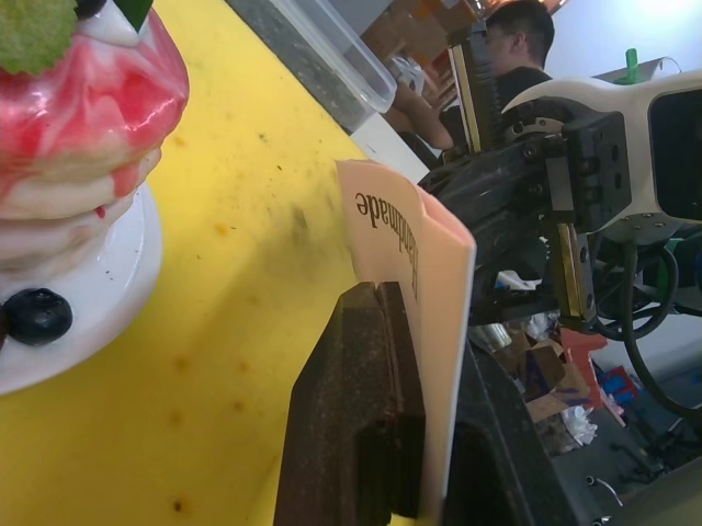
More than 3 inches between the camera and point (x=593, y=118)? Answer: yes
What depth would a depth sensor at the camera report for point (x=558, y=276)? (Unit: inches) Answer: 6.6 inches
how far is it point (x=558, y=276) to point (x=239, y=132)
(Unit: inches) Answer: 7.4 inches
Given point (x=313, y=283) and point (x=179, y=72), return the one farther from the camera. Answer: point (x=313, y=283)
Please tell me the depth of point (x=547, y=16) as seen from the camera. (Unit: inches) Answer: 45.3 inches
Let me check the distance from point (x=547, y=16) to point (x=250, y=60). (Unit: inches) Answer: 45.3 inches
